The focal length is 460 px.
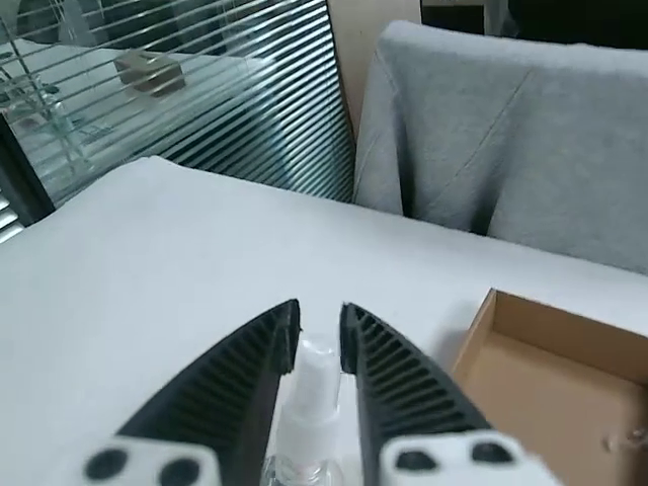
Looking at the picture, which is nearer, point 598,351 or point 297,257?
point 598,351

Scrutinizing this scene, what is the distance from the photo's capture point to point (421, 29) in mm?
440

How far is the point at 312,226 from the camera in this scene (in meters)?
0.549

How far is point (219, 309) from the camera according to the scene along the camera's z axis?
460mm

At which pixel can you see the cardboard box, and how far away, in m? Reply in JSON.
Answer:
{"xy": [547, 354], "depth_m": 0.381}

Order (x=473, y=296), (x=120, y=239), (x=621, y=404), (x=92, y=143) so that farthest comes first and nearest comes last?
(x=92, y=143) > (x=120, y=239) > (x=473, y=296) > (x=621, y=404)

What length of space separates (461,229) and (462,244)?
32 millimetres

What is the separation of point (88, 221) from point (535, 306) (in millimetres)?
545

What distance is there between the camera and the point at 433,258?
19.08 inches

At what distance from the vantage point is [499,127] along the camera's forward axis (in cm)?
42.2

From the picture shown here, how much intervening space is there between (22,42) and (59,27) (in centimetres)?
6.0

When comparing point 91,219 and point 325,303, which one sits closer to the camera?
point 325,303

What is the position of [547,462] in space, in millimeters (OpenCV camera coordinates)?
(149, 152, 318)

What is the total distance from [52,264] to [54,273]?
0.020 metres

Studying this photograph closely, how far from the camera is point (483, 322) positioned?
367mm

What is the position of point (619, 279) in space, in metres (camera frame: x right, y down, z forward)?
(0.272, 0.035, 0.435)

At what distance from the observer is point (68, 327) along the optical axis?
46.1 cm

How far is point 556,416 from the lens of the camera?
1.120 ft
